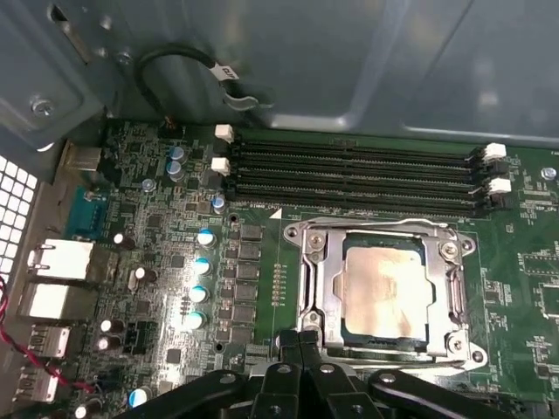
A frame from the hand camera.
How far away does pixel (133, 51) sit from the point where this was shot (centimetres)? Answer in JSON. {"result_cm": 15.4}
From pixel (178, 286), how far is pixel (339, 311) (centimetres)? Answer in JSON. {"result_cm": 8.1}
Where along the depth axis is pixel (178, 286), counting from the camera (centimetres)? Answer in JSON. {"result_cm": 17.7}
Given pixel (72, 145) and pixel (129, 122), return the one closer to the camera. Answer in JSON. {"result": "pixel (72, 145)"}
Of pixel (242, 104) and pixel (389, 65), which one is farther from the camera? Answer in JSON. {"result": "pixel (242, 104)"}
